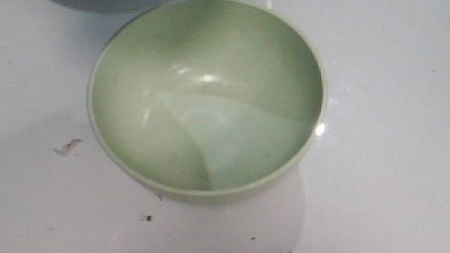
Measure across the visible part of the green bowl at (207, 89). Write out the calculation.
Real size ≈ 12.7 cm
Opposite edges: (89, 96), (323, 96)
Apparent size = 323 - 89 = 234 px
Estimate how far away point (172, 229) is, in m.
0.346
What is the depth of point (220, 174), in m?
0.355
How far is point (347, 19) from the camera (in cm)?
42.0
